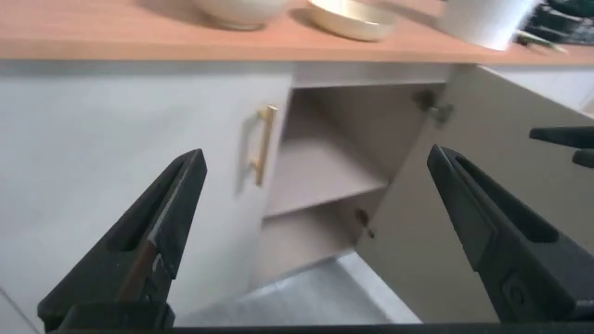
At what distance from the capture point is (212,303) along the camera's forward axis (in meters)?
0.767

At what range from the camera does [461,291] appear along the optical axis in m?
0.710

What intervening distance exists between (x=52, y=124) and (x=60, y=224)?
0.514 feet

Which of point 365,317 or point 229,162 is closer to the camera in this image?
point 229,162

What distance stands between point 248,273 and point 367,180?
0.383 m

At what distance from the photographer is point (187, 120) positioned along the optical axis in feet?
1.221

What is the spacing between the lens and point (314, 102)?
3.412 feet

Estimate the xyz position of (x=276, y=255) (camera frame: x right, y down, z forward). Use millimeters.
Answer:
(-58, 251, 884)

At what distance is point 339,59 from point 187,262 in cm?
45.5

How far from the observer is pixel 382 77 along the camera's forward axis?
0.494m

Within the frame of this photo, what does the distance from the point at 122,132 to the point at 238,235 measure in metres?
0.328

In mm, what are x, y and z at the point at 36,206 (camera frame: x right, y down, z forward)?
(-304, 43, 350)

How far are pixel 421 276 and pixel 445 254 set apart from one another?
0.353 ft

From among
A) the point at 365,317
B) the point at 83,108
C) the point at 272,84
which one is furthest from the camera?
the point at 365,317

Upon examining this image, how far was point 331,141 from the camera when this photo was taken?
2.931 feet

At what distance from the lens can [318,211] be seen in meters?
1.038

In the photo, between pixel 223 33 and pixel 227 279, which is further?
pixel 227 279

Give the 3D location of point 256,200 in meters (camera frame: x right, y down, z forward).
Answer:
(-0.073, 0.058, 0.561)

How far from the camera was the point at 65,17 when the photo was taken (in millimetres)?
284

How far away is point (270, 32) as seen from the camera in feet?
1.260

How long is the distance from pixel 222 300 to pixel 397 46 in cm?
70.4

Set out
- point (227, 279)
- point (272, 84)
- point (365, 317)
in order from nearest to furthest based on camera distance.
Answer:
point (272, 84) → point (227, 279) → point (365, 317)

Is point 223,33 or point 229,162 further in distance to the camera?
point 229,162
